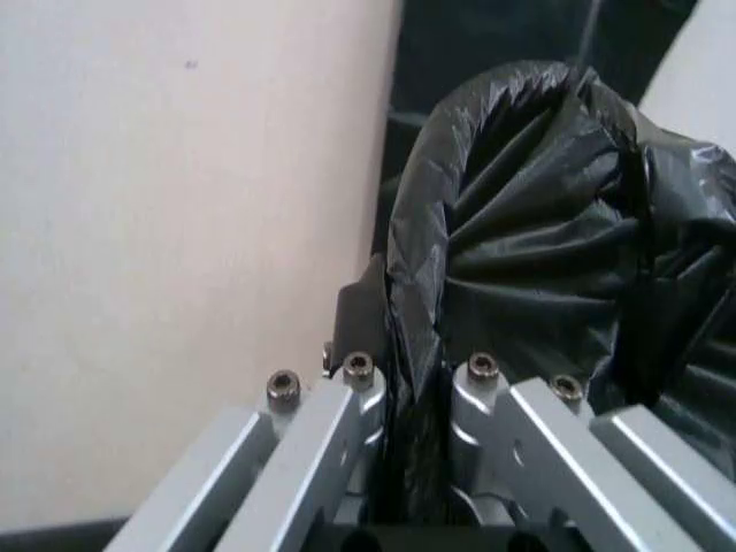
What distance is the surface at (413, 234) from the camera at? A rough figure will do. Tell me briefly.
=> 110 millimetres.
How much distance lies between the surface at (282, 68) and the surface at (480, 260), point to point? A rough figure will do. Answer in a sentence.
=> My estimate is 254 millimetres.
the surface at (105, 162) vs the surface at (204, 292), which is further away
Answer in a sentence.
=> It would be the surface at (204, 292).
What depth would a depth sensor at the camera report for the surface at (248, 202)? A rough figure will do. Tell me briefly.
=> Somewhere near 361 millimetres.
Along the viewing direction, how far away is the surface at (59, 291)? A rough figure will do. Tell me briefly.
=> Close to 350 millimetres.
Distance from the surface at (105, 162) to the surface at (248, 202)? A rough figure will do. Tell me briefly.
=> Somewhere around 122 millimetres.
